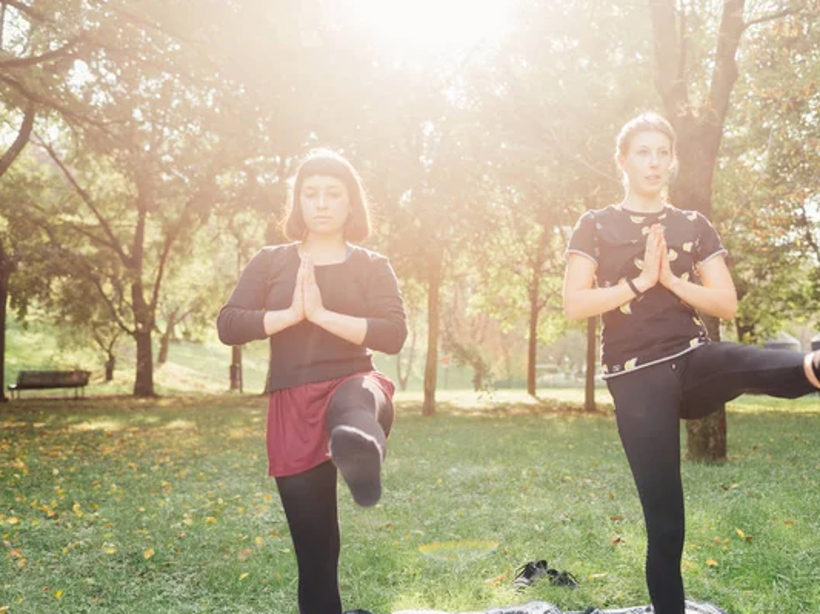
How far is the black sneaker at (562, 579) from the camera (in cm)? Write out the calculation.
Edge pixels: (546, 576), (576, 579)
Actual size across the view: about 22.6 cm
Apparent size = sqrt((576 - 546)^2 + (579 - 576)^2) = 30 px
Focal length: about 700 px
Distance from the camera = focal length * actual size / apparent size = 700 * 22.6 / 30 = 527.3 cm
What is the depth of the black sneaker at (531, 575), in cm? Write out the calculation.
Edge pixels: (513, 585), (547, 562)
Actual size across the view: about 31.6 cm
Apparent size = sqrt((547 - 513)^2 + (585 - 562)^2) = 41 px
Distance from the camera = focal length * actual size / apparent size = 700 * 31.6 / 41 = 539.5 cm
